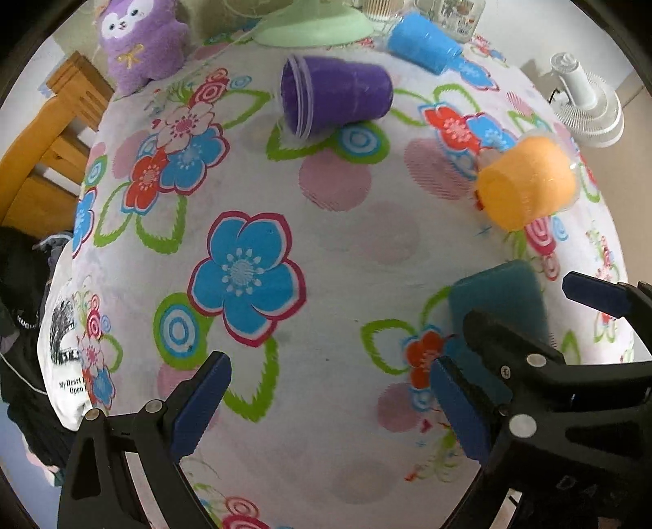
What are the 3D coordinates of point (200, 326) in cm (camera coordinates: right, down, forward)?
(-9.1, 3.1, 16.0)

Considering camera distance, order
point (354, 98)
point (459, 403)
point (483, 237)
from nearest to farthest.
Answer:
point (459, 403)
point (354, 98)
point (483, 237)

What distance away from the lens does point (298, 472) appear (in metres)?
0.14

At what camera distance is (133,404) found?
15.0 centimetres

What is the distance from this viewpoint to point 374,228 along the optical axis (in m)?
0.17

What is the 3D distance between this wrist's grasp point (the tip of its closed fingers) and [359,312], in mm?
40

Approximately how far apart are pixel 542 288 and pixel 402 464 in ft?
0.62

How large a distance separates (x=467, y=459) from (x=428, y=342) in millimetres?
114

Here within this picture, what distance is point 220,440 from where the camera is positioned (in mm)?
148

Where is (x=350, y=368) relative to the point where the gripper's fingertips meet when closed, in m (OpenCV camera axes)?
(0.015, 0.021, 0.025)

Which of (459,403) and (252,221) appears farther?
(252,221)

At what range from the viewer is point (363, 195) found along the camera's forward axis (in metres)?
0.17

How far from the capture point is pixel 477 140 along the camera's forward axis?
7.16 inches

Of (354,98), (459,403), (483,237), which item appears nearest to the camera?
(459,403)

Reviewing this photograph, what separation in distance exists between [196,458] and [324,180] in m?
0.24

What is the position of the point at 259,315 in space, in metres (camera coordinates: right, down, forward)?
(-0.045, 0.021, 0.161)

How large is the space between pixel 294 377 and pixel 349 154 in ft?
0.55

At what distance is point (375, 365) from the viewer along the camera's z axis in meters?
0.16

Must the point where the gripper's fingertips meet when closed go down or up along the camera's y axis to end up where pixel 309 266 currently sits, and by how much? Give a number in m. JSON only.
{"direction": "up", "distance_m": 0.046}

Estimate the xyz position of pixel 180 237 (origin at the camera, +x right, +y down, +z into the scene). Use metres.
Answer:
(-0.115, -0.036, 0.169)

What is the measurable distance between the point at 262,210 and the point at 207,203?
4.8cm

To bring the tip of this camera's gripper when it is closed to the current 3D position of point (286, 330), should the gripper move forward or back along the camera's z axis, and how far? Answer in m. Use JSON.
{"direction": "forward", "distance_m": 0.029}

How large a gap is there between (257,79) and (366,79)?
0.14 meters

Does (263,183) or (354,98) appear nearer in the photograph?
(354,98)

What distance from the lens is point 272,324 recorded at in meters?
0.16

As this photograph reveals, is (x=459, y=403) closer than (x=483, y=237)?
Yes

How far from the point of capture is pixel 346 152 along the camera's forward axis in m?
0.18
